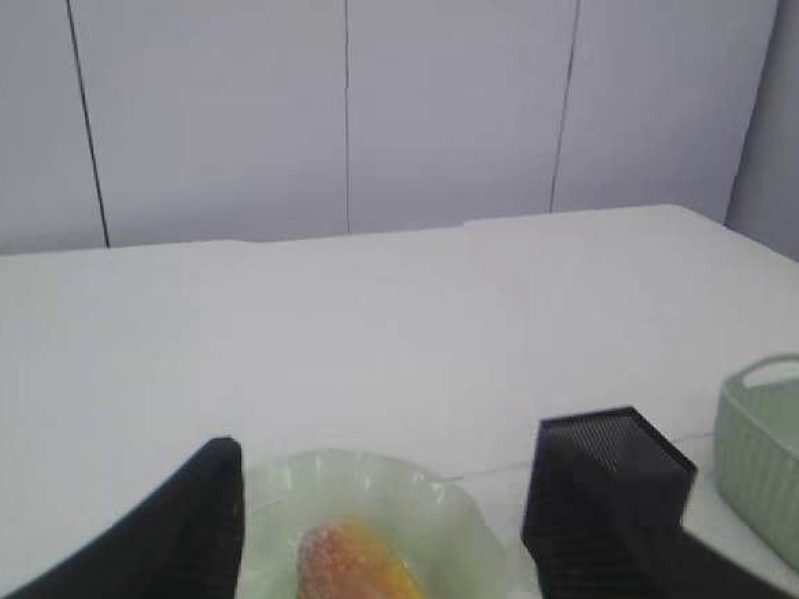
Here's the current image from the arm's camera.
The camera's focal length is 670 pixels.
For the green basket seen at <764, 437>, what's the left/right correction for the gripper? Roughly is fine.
27 cm right

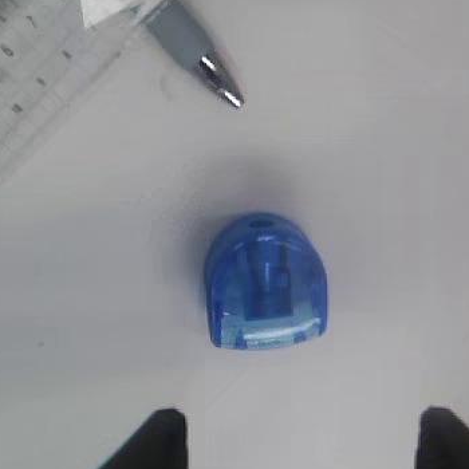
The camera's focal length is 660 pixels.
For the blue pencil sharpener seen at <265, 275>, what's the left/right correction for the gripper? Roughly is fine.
1 cm left

